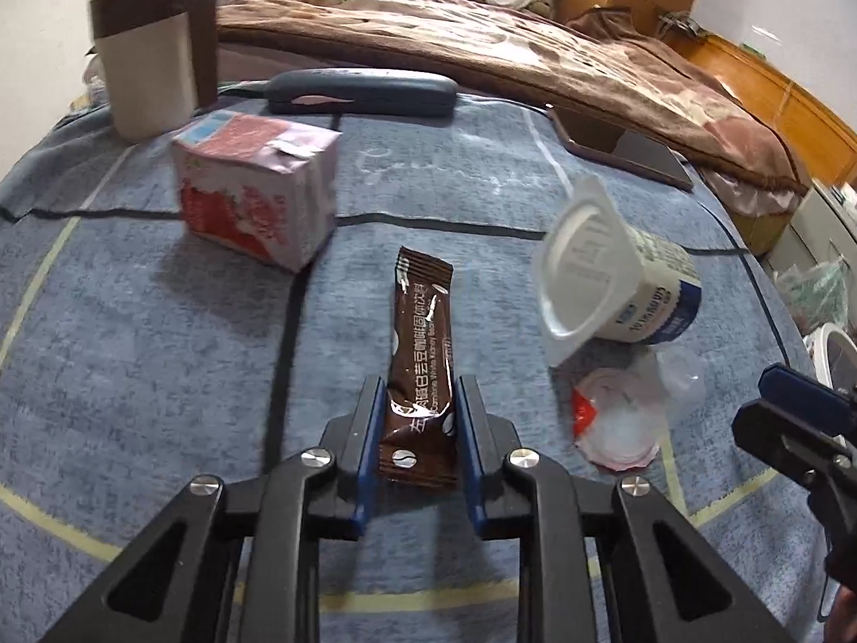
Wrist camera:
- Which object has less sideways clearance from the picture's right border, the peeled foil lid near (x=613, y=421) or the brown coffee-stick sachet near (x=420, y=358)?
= the peeled foil lid
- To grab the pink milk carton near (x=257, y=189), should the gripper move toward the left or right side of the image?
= left
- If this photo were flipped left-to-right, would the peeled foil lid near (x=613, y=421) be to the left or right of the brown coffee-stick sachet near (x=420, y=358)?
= left
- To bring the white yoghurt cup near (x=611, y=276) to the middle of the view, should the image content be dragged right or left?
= left
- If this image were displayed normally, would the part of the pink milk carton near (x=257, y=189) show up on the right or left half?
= left
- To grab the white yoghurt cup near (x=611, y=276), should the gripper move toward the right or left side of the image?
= right
